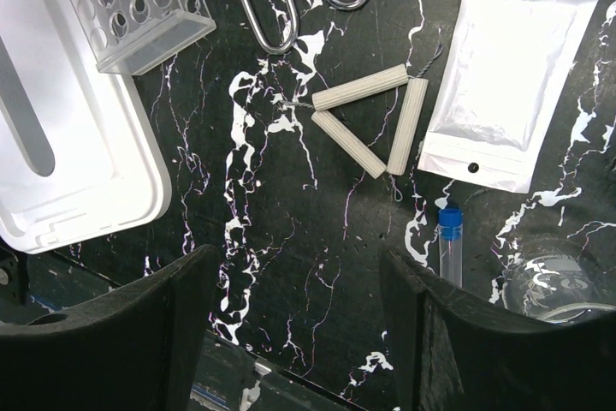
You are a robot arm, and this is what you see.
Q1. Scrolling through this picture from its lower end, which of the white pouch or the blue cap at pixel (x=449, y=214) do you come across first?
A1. the blue cap

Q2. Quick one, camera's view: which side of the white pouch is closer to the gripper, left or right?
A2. left

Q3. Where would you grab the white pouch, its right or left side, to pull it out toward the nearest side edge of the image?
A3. right

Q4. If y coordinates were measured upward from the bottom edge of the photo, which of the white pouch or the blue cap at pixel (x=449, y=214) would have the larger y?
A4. the white pouch

